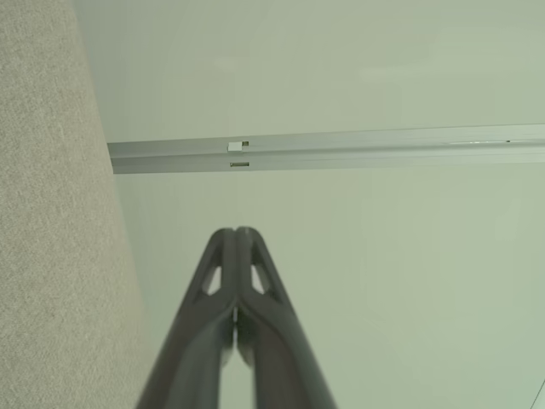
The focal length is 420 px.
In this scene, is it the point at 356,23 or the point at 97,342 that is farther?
the point at 356,23

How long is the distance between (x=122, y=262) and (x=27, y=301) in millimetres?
181

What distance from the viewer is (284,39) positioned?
610 mm

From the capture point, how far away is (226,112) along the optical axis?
25.99 inches

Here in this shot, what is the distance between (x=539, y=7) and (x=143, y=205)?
26.20 inches

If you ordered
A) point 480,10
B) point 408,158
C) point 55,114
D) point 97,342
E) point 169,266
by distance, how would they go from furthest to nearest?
point 169,266, point 408,158, point 480,10, point 97,342, point 55,114

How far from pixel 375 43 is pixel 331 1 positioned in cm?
8.6

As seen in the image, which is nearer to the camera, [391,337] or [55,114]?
[55,114]

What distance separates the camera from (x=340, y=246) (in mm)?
793

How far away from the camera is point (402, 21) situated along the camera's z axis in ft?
1.974

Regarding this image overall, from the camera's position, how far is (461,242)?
78.4cm

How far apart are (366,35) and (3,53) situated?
20.09 inches

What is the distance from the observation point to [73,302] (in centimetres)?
28.5

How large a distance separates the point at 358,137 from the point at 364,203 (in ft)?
0.407

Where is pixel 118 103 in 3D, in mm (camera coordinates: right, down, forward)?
(-242, -161, 637)

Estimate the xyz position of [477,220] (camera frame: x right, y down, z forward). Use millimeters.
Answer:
(353, 28, 762)

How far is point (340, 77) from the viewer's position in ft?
2.101

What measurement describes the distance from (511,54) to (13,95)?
0.648 meters

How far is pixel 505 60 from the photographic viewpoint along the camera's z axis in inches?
24.82

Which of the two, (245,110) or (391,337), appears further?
(391,337)

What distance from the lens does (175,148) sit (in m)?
0.686

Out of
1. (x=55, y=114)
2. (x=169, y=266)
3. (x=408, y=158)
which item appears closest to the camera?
(x=55, y=114)

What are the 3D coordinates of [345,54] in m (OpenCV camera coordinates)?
(0.104, -0.217, 0.623)
